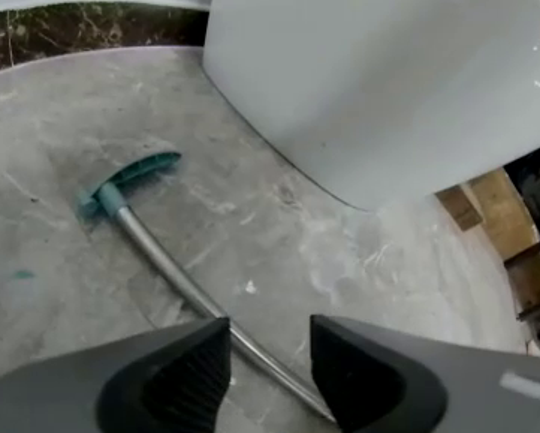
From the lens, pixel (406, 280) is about 37.4 centimeters away.
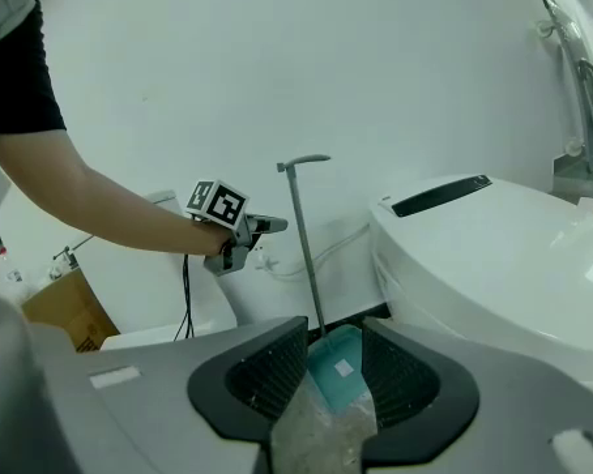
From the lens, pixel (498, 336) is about 13.5 centimeters away.
